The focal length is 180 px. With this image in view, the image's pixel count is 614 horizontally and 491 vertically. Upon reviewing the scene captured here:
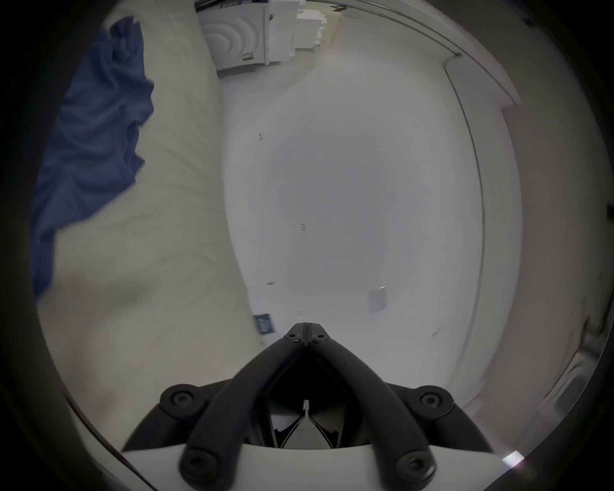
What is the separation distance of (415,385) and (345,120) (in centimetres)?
304.1

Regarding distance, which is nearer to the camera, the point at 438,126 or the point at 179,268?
the point at 179,268

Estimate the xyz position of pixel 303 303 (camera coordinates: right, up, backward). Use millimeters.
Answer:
(-32, -409, -1257)

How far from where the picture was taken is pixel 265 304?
121.6 centimetres

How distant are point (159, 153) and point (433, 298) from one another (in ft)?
6.845

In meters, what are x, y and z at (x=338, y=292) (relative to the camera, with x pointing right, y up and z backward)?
(0.224, -0.340, -1.284)

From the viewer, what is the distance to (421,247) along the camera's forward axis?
1335mm

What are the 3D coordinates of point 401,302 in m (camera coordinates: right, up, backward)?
(0.814, -0.488, -1.384)

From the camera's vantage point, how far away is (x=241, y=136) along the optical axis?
3.372 feet

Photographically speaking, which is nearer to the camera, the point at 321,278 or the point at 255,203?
the point at 255,203

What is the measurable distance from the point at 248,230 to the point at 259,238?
8.9cm

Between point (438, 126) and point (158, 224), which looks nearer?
point (158, 224)

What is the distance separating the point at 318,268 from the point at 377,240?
0.477 metres

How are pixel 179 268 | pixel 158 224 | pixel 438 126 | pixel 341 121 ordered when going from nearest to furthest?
pixel 158 224 < pixel 179 268 < pixel 341 121 < pixel 438 126

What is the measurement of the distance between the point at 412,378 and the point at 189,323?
8.092ft

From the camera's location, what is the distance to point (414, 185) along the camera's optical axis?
49.08 inches

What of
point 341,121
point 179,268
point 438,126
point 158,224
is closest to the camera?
point 158,224

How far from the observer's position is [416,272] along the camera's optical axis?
1362 mm

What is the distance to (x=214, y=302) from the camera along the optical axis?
1.791ft

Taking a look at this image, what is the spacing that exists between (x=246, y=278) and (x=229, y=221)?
380 millimetres

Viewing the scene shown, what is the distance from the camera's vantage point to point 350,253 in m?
1.252

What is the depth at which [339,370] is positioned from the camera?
6.2 centimetres

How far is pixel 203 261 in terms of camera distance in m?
0.548
